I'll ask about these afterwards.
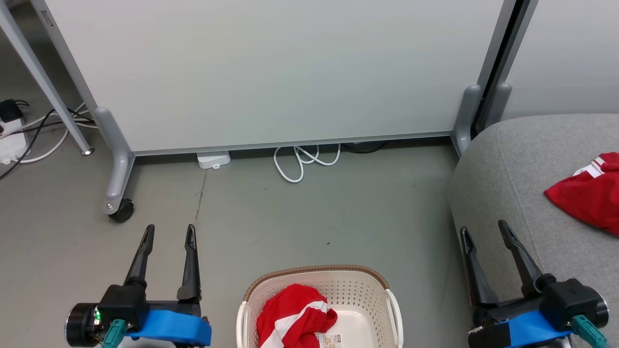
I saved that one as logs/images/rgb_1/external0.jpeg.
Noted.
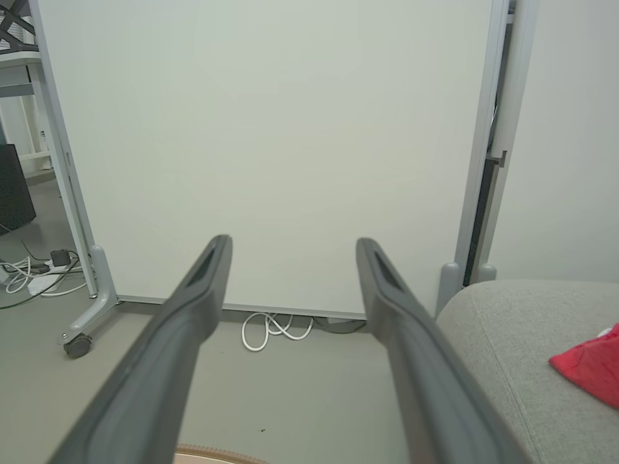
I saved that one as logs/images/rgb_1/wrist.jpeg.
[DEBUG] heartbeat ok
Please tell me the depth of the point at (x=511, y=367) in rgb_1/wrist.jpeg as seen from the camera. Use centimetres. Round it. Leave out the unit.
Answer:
33
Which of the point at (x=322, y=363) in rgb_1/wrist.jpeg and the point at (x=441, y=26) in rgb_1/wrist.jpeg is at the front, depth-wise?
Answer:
point at (x=441, y=26) in rgb_1/wrist.jpeg
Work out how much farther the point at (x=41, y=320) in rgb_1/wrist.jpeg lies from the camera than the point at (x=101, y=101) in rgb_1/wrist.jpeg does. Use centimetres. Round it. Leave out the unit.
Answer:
23
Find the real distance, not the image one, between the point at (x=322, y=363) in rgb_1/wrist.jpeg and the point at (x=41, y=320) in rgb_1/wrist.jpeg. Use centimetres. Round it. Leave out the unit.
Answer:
90
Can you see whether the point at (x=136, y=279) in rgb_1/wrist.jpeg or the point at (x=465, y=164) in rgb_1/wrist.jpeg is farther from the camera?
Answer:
point at (x=136, y=279) in rgb_1/wrist.jpeg
